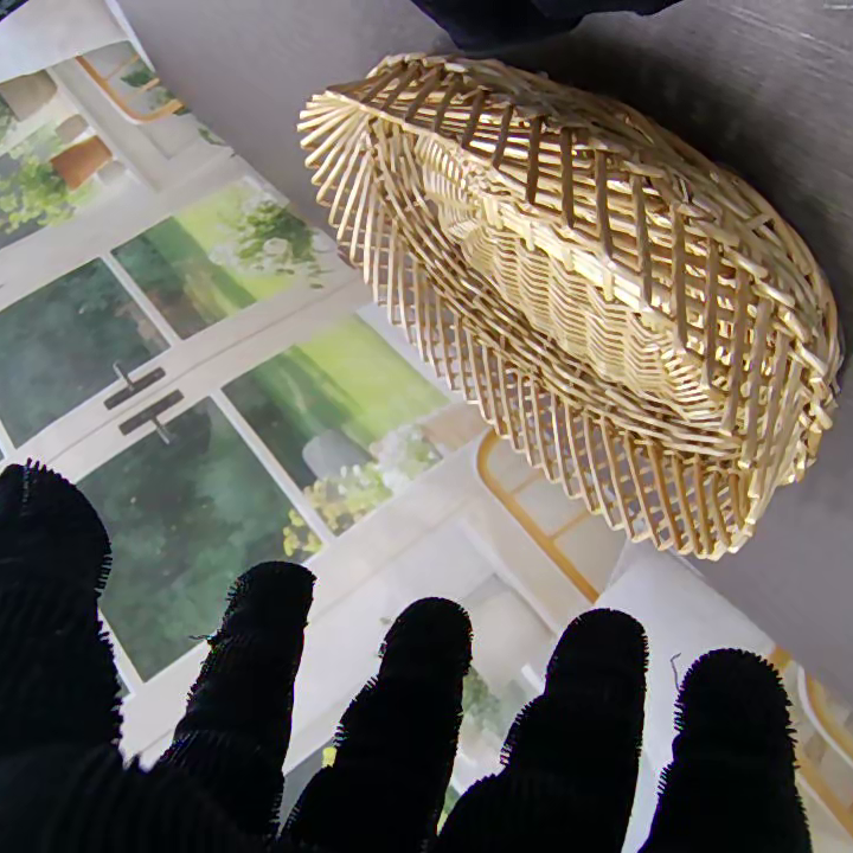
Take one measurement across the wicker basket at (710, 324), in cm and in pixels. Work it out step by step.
Actual span ≈ 23.7 cm
Edge pixels: (361, 82), (805, 468)
Span in pixels = sqrt((805 - 361)^2 + (468 - 82)^2) = 588 px
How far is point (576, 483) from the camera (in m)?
0.38
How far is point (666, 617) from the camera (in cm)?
49.6
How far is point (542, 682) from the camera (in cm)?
50.2
